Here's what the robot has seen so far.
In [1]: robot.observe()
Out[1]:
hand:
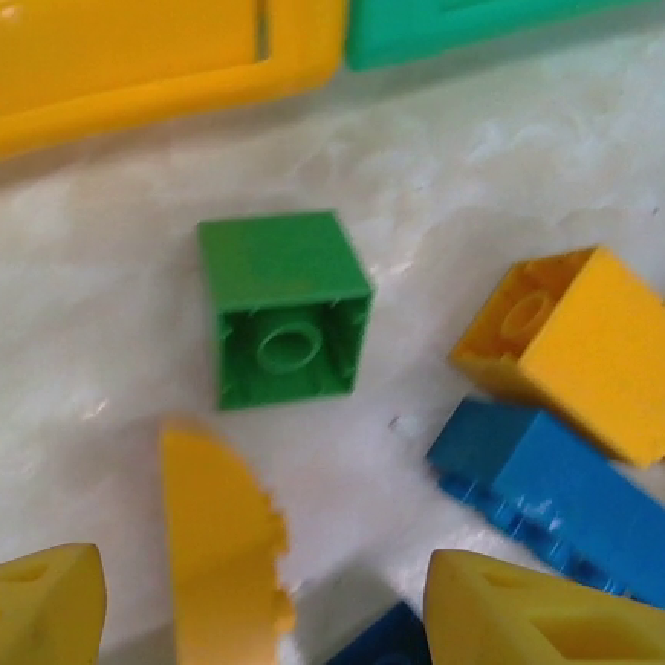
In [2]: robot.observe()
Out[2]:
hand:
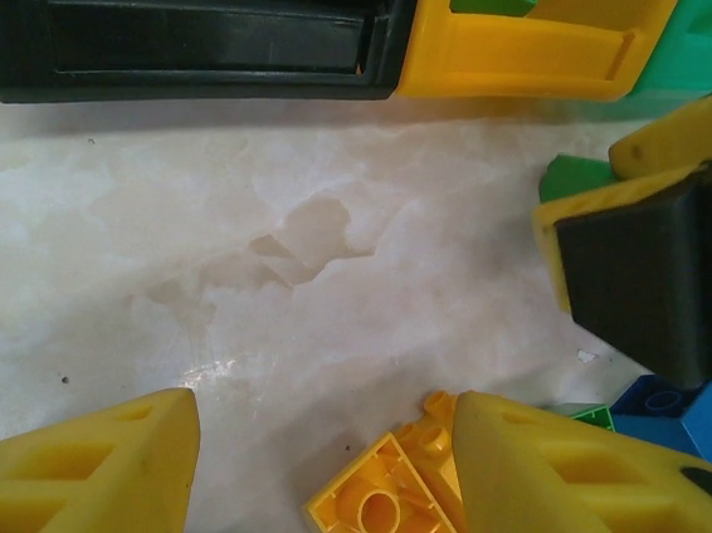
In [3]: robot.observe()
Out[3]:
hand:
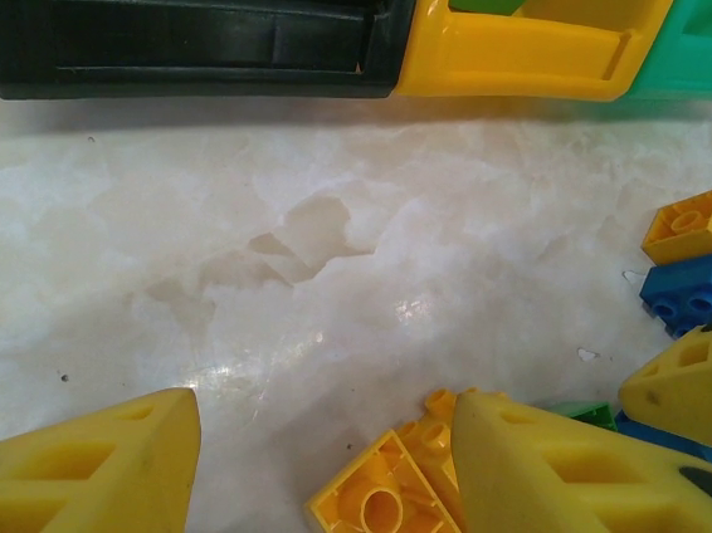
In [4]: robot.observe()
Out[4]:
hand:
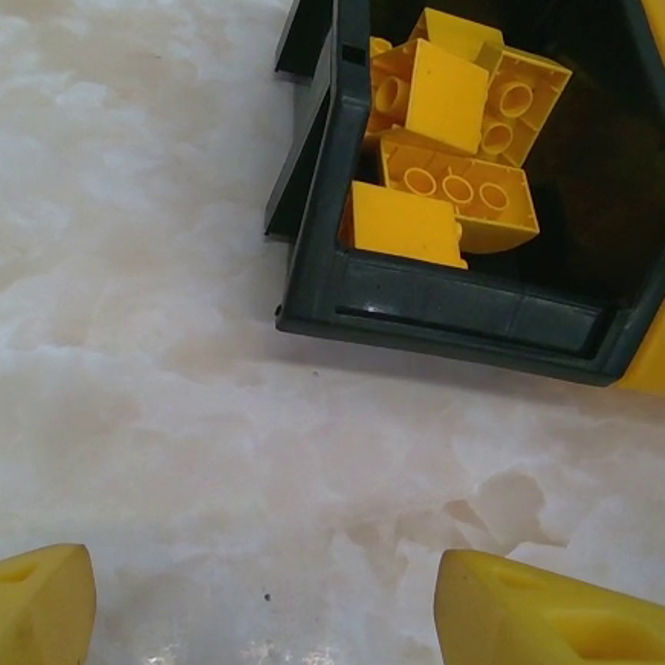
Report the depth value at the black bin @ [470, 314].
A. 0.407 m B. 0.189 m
B
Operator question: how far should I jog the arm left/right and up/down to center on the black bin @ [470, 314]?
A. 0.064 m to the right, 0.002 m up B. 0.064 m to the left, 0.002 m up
A
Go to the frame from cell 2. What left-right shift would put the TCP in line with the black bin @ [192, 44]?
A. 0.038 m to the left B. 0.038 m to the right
A
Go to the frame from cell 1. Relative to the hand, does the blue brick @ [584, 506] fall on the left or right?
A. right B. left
A
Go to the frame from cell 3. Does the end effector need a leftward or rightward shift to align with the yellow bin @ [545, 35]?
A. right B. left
A
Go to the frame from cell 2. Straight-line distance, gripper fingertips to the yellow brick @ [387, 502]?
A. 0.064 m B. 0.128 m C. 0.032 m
A
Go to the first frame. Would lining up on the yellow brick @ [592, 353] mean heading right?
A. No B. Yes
B
